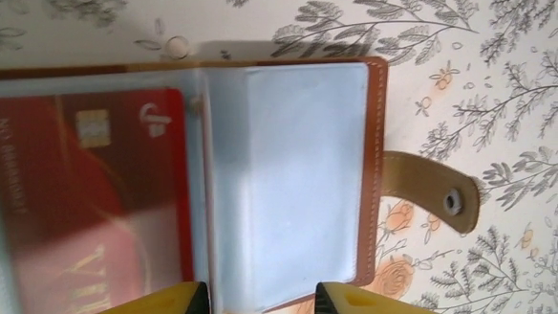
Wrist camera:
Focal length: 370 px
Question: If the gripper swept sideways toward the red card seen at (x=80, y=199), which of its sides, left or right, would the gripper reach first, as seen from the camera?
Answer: Right.

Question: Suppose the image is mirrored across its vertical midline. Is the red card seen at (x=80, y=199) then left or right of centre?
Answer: Right.

